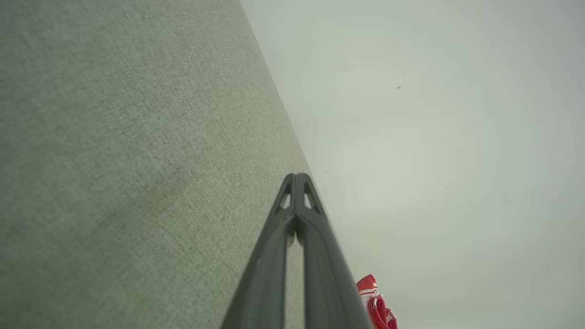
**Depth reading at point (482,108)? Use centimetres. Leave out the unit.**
44.5

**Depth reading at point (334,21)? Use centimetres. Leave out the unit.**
42.9

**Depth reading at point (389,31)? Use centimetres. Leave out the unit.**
42.4

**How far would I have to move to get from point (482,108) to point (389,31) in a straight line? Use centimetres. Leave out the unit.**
25.2

